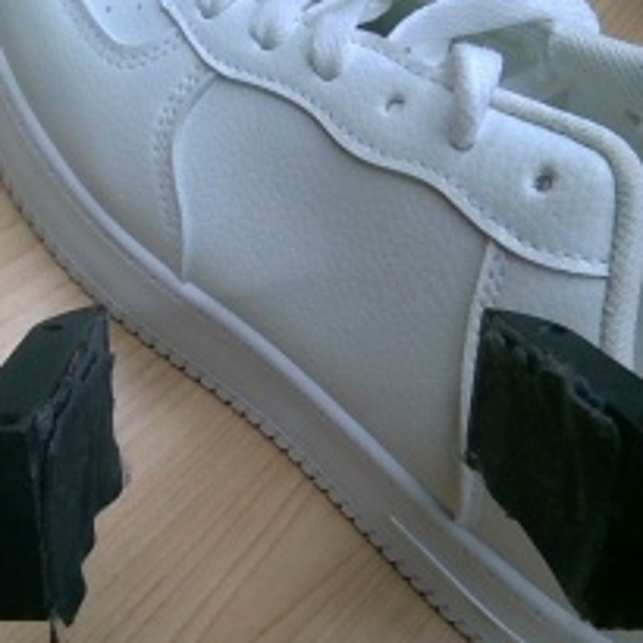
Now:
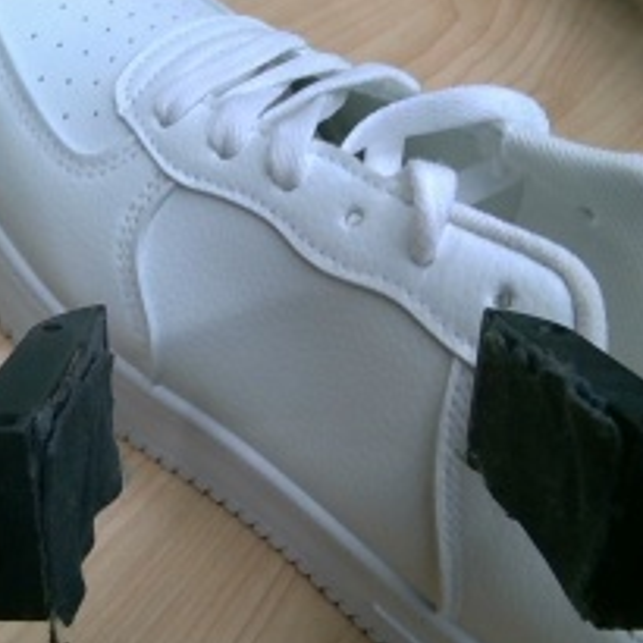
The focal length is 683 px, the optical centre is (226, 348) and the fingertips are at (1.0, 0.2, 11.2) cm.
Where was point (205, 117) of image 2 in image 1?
[249, 9]
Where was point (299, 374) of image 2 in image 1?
[329, 268]
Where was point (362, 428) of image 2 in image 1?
[390, 322]
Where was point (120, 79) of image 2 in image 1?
out of view
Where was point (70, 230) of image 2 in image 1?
[108, 122]
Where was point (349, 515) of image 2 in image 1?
[371, 417]
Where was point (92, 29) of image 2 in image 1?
out of view
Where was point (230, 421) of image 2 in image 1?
[257, 321]
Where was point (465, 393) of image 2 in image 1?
[498, 282]
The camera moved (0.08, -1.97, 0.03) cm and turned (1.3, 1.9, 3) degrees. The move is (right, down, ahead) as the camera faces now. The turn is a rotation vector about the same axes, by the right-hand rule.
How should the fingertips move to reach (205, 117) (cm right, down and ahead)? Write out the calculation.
Same point in image 1: (249, 9)
Lens distortion: small
Corrected for the turn = (249, 9) rotated by (-1.3, -1.9, -3) degrees = (209, 28)
Shift in y = 28 - 117 = -89 px
Pixels from centre = 28 - 348 = -320 px
Depth = (focal length × move down - pixels from centre × move ahead) / shift = (683 × (-1.97) - (-320) × 0.03) / (-89) = (-1345.51 - (-9.6)) / (-89) = -1335.91 / (-89) = 15.0 cm
Right of the camera = (x - centre x) × depth / focal length = (205 - 226) × 15.0 / 683 = -0.5 cm
Down from the camera = (y - centre y) × depth / focal length = (117 - 348) × 15.0 / 683 = -5.1 cm
Offset = (right, down, depth) - fingertips = (-0.5, -5.1, 15.0) - (1.0, 0.2, 11.2) = (-1.5, -5.3, 3.8) cm
Between the fingers? no
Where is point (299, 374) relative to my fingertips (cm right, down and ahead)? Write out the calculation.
Same point in image 1: (329, 268)
Lens distortion: small
Corrected for the turn = (329, 268) rotated by (-1.3, -1.9, -3) degrees = (302, 279)
Shift in y = 279 - 374 = -95 px
Pixels from centre = 279 - 348 = -69 px
Depth = (focal length × move down - pixels from centre × move ahead) / shift = (683 × (-1.97) - (-69) × 0.03) / (-95) = (-1345.51 - (-2.07)) / (-95) = -1343.44 / (-95) = 14.1 cm
Right of the camera = (x - centre x) × depth / focal length = (299 - 226) × 14.1 / 683 = 1.5 cm
Down from the camera = (y - centre y) × depth / focal length = (374 - 348) × 14.1 / 683 = 0.5 cm
Offset = (right, down, depth) - fingertips = (1.5, 0.5, 14.1) - (1.0, 0.2, 11.2) = (0.5, 0.3, 2.9) cm
Between the fingers? no
